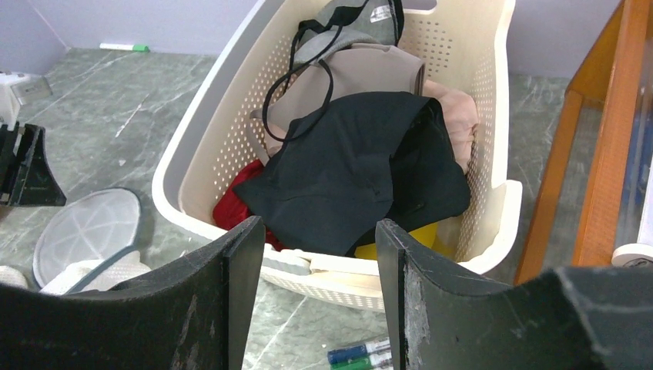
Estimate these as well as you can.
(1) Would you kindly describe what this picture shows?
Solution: A robot gripper's two dark fingers reach toward a pale plastic basket holding cloth items, on a grey floor with markers and other objects scattered around it.
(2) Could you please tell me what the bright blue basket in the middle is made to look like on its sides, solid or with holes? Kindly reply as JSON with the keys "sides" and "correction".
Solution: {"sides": "with holes", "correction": "The basket is cream or off-white, not bright blue."}
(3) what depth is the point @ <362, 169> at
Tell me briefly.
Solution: Maybe 25.0 cm.
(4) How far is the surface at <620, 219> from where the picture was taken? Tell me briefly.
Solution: Somewhere near 23.7 cm.
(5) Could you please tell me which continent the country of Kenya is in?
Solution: Africa
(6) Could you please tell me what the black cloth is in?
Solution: In the laundry basket
